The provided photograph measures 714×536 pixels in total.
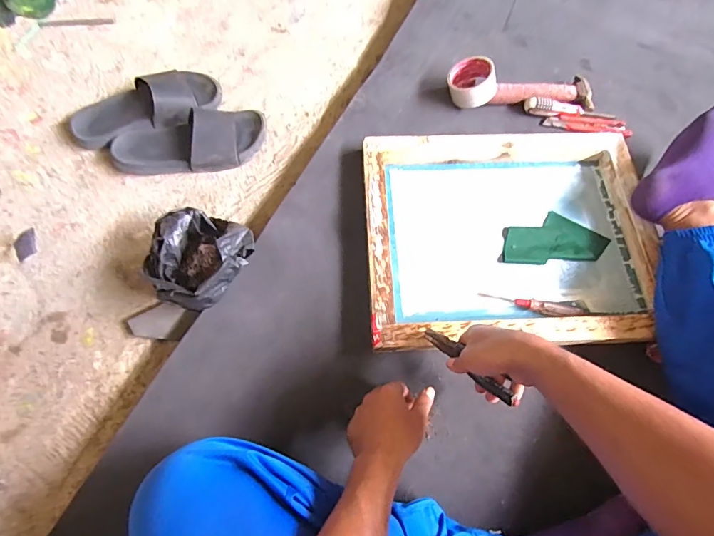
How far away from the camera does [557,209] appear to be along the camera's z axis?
0.723 m

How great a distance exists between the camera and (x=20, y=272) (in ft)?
2.279

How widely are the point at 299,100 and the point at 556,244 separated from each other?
1.839 ft

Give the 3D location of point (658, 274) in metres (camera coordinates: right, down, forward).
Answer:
(0.446, 0.010, 0.621)

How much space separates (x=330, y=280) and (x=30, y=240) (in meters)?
0.516

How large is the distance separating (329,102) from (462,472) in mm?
702

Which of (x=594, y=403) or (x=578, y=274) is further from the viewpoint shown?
(x=578, y=274)

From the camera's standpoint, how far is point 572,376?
38.9cm

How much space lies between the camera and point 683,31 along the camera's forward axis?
2.777ft

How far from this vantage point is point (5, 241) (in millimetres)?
708

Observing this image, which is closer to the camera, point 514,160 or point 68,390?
point 68,390

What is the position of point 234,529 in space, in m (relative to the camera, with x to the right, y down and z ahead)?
(-0.123, 0.263, 0.420)

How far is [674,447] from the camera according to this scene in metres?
0.317

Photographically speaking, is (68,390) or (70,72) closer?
(68,390)

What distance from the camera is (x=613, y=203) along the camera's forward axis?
0.716m

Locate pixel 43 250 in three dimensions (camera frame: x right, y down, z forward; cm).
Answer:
(-53.3, -3.0, 71.0)

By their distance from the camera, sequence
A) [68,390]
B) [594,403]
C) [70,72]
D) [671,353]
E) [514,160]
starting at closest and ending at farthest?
[594,403], [671,353], [68,390], [514,160], [70,72]

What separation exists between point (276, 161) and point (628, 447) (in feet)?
2.247

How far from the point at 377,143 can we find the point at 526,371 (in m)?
0.461

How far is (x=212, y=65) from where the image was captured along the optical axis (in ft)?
2.856

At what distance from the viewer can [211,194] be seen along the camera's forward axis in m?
0.766

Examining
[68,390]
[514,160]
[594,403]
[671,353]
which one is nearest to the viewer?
[594,403]

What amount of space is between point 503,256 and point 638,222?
216mm
